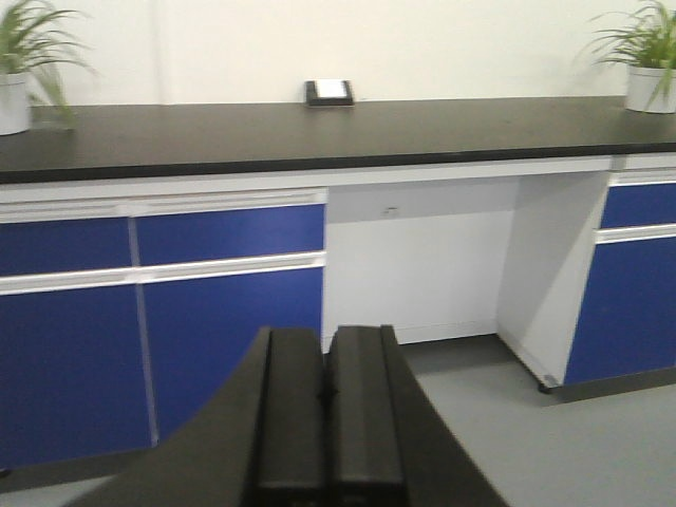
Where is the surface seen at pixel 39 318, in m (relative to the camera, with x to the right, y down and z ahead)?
(-0.540, 0.172, 0.993)

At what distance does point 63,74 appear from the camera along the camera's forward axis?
142.8 cm

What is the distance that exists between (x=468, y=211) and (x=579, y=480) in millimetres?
734

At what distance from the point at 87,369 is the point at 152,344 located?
0.132 meters

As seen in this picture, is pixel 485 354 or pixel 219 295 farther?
pixel 485 354

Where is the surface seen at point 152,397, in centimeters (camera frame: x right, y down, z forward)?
(-36.9, 36.4, 112.1)

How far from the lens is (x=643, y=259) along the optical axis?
1332mm

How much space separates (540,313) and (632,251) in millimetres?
299

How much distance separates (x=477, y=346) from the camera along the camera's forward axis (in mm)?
1725

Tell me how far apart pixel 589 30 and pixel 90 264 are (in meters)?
1.716

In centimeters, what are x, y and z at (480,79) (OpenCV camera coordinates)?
(51.6, -49.4, 175.2)

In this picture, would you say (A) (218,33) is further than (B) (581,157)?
Yes

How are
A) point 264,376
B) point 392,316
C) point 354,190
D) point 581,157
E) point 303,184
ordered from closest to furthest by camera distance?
point 264,376, point 303,184, point 581,157, point 354,190, point 392,316

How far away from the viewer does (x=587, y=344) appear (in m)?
1.391

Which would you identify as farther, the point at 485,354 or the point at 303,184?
the point at 485,354

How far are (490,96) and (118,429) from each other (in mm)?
1489

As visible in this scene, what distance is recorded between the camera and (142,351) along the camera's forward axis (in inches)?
42.33

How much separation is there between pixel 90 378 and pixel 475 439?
93.2 centimetres

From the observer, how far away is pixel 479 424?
139.3 cm

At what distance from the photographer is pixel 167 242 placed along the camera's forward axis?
3.348ft

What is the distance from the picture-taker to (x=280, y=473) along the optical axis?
0.075 meters

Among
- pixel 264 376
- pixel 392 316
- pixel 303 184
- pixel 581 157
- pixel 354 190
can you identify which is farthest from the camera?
pixel 392 316

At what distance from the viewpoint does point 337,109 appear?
1537 millimetres
